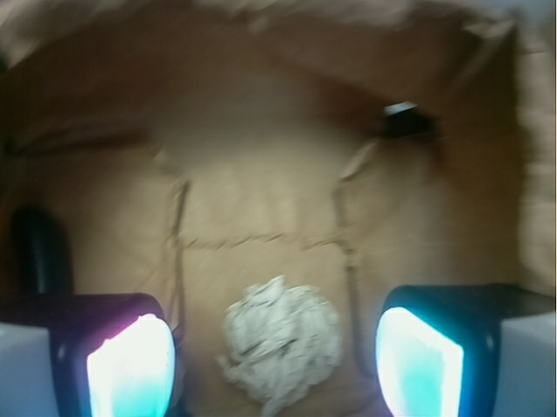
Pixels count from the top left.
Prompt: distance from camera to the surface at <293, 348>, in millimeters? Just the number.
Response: 130

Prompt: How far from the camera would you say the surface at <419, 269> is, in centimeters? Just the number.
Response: 18

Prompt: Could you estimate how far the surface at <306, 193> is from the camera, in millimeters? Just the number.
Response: 179

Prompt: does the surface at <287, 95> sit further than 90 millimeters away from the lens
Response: yes

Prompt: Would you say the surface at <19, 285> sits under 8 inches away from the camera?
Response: yes

